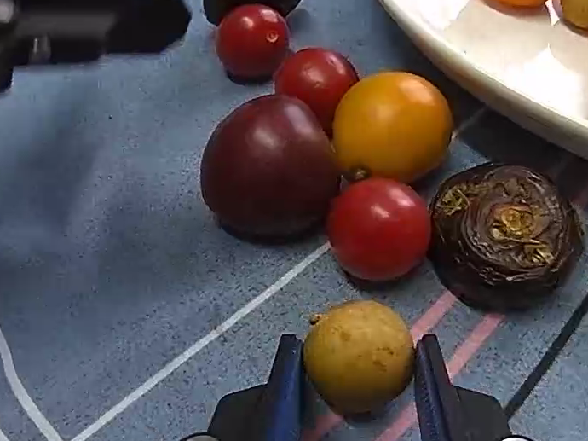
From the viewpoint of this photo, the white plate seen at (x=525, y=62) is 20 cm away.
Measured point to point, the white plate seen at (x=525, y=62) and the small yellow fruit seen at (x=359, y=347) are 14 cm apart.
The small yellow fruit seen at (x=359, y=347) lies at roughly 11 cm from the camera.
